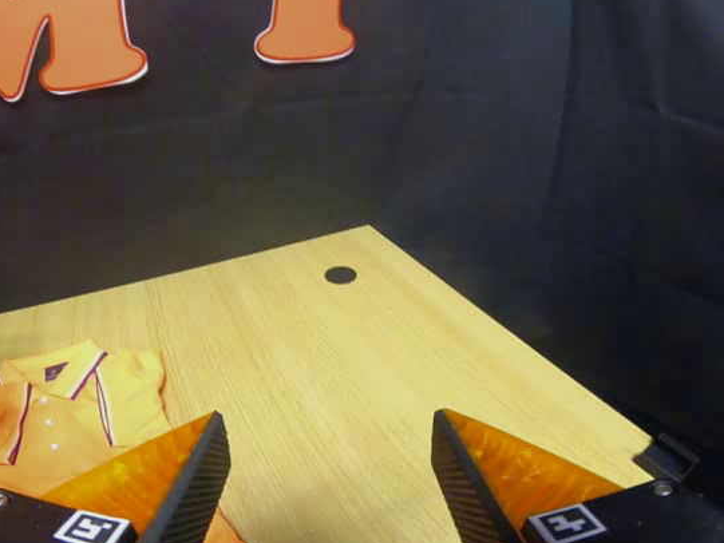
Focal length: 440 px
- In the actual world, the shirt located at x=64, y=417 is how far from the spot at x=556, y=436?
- Approximately 532 mm.
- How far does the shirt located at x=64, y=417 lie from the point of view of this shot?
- Approximately 377 mm.
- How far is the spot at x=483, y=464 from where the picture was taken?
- Approximately 110 mm.
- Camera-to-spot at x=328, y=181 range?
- Approximately 721 mm.
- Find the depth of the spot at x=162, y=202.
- Approximately 602 mm.
